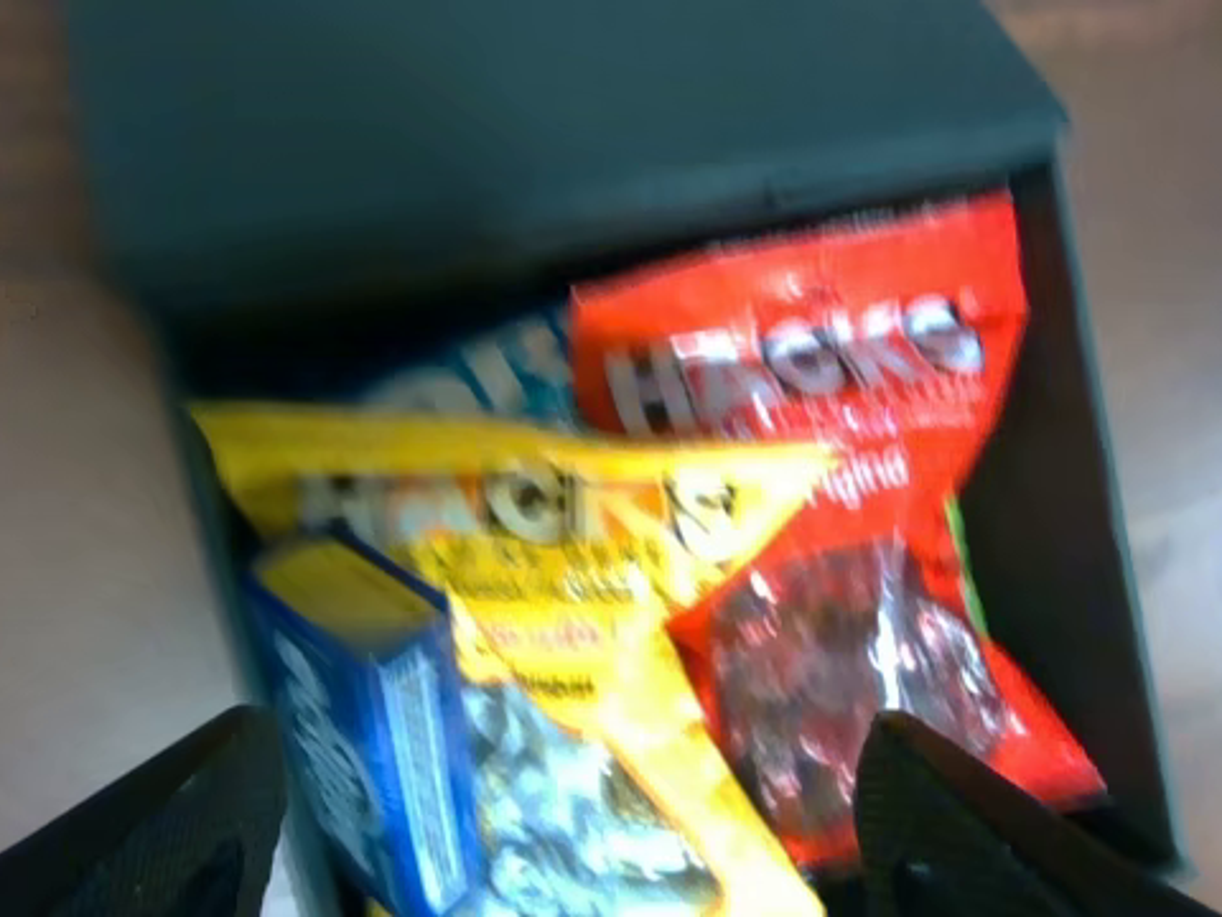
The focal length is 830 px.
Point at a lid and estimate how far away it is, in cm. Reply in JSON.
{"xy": [344, 149], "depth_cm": 14.0}
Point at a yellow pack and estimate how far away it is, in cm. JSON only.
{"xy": [571, 533], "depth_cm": 16.5}
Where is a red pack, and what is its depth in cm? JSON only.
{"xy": [831, 334], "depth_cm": 18.7}
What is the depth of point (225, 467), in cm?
15.8
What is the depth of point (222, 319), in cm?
14.2
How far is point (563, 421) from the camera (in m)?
0.18
